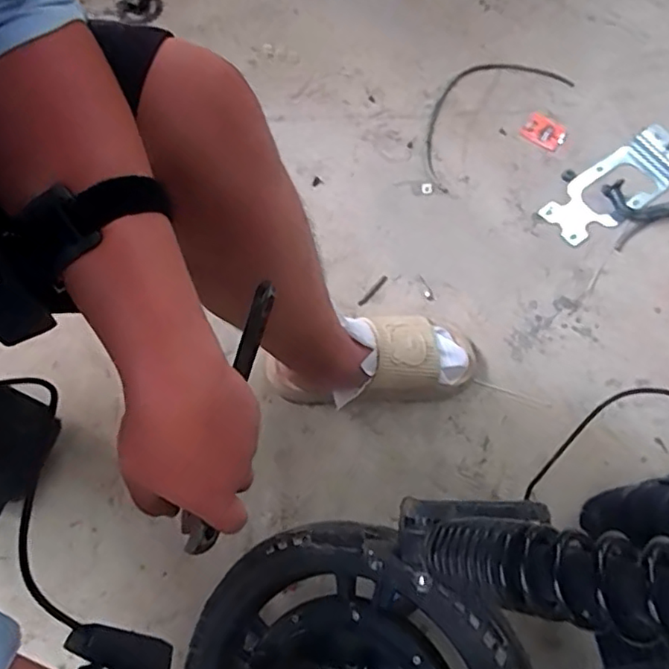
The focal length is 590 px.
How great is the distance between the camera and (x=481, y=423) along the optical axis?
32.22 inches

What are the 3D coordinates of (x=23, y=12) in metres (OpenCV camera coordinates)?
(-0.157, -0.162, 0.298)

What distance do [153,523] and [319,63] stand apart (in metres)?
0.810

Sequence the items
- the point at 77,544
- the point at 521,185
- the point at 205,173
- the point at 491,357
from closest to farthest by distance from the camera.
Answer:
1. the point at 205,173
2. the point at 77,544
3. the point at 491,357
4. the point at 521,185

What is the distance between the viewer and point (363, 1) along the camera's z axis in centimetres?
112.0

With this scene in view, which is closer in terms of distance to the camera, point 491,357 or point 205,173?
point 205,173

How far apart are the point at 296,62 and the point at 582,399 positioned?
0.746 metres

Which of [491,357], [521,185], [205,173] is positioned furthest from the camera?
[521,185]

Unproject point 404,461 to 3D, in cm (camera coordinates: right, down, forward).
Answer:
(9.4, 17.1, 79.4)

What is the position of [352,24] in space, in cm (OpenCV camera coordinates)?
(3.4, -57.4, 109.4)

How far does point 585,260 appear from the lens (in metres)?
0.913

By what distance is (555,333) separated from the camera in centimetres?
86.8

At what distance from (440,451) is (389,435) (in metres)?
0.072

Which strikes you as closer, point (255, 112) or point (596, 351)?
point (255, 112)

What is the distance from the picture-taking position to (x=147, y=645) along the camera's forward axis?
1.377 feet

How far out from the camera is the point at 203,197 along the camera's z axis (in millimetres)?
409

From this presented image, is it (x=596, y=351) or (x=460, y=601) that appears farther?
(x=596, y=351)

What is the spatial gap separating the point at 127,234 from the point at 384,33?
94.2cm

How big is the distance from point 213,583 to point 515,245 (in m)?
0.655

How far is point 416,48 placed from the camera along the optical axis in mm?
1077

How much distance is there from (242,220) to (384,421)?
45.3 centimetres

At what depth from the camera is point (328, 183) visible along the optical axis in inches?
37.85

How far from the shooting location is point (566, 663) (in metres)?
0.694
